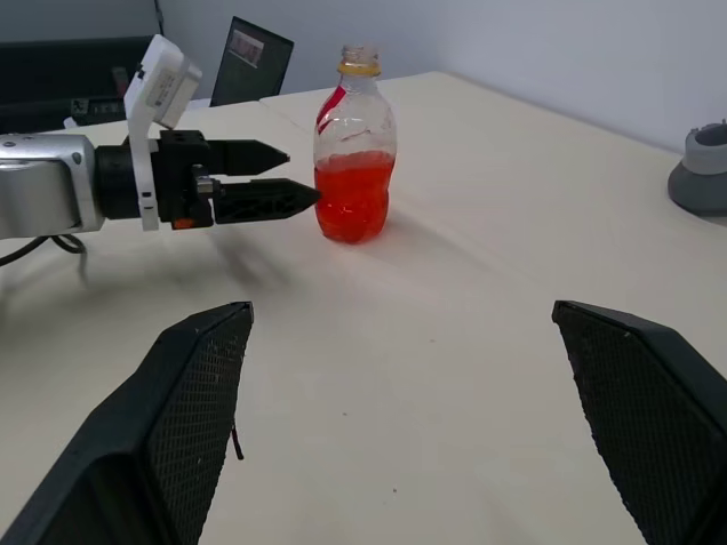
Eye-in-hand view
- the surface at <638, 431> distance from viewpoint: 0.073 m
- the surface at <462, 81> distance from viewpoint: 0.840 m
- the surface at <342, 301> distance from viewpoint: 0.336 m
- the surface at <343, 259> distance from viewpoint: 0.378 m
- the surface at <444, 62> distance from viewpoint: 0.881 m
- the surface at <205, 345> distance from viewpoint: 0.076 m
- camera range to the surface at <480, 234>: 0.415 m
